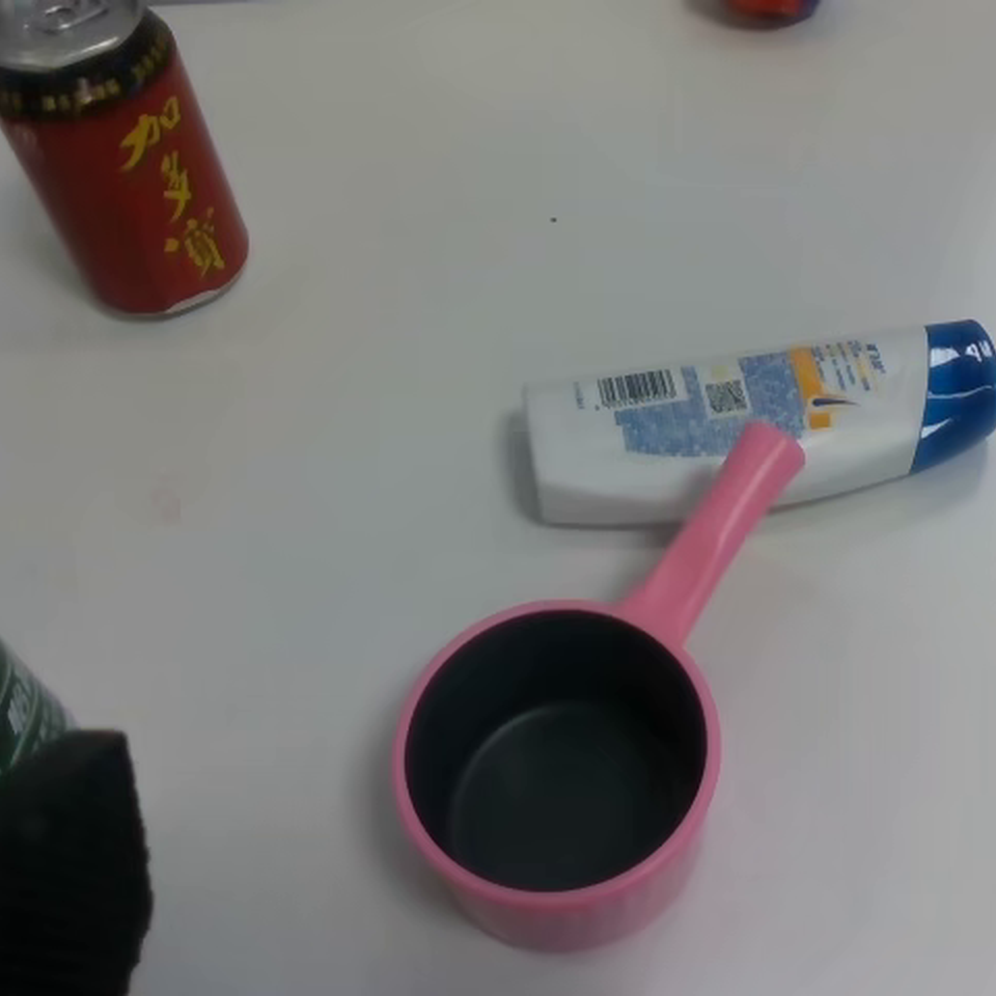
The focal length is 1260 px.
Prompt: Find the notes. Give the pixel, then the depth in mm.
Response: no notes in this image

